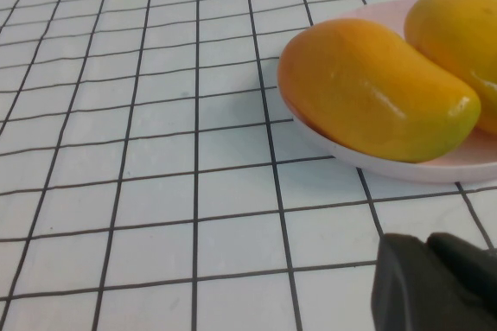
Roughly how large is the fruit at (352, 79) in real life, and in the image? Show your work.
Physical size ≈ 11.5 cm
Edge pixels: (294, 38), (449, 149)
Size in pixels = √((449 − 294)² + (149 − 38)²) = 191 px
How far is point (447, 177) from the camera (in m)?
0.282
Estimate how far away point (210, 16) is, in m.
0.486
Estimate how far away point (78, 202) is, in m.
0.329
